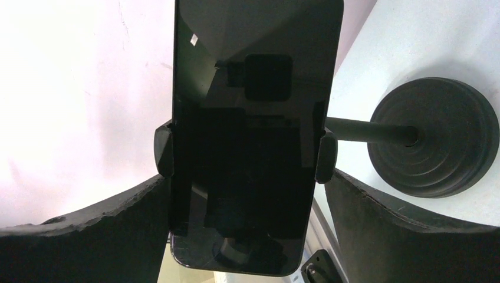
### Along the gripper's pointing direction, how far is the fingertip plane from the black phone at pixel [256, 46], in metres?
0.018 metres.

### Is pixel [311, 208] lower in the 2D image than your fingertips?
Yep.

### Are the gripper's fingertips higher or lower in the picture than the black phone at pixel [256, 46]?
Lower.

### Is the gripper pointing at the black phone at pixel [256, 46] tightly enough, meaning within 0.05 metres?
Nope.

